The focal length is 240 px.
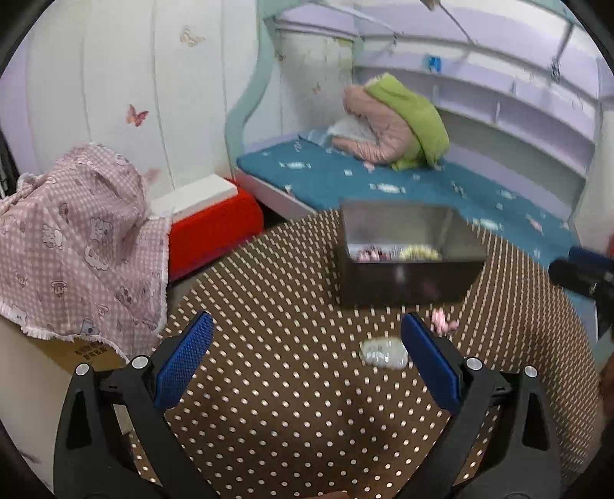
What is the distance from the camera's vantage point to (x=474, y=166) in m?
1.265

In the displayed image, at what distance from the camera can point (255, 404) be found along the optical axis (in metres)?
0.151

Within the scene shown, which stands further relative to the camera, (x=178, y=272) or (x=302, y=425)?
(x=178, y=272)

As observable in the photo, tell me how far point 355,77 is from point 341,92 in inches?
8.15

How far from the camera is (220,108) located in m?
1.126

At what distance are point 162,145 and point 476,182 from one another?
1.837 m

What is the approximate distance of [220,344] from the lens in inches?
7.58

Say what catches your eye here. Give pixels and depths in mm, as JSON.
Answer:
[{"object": "pink charm", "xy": [441, 322], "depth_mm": 197}, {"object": "grey metal box", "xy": [406, 284], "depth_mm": 198}, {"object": "brown polka-dot table", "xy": [288, 403], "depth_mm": 154}]

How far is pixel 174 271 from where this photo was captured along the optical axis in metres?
1.048

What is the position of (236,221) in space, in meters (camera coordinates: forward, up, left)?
(1.196, 0.134, 0.369)

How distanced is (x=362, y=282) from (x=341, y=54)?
77.24 inches

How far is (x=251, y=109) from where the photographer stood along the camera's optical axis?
4.067ft

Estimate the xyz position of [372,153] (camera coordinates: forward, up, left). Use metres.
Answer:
(1.214, 0.525, -0.368)

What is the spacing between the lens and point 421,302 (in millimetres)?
216

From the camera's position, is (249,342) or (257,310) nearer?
(249,342)

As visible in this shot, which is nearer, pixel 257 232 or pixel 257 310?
pixel 257 310

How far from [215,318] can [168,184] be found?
4.093ft

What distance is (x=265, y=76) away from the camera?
116.1 centimetres
